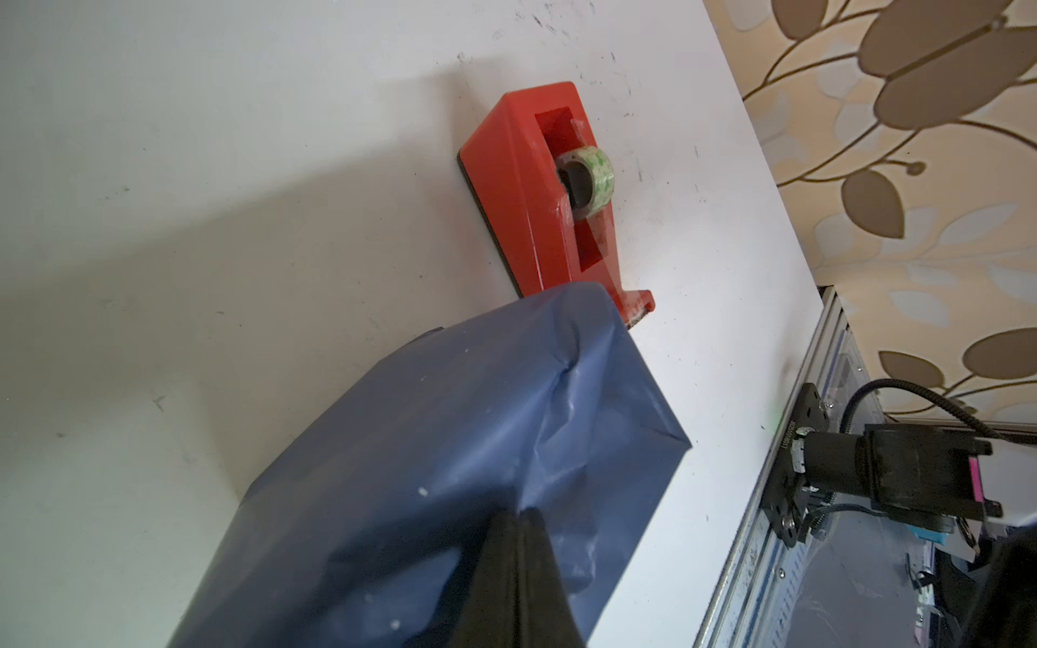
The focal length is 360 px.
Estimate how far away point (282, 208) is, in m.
0.19
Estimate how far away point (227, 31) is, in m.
0.18
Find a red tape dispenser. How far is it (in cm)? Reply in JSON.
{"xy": [526, 183], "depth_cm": 21.0}
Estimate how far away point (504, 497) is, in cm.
8.6
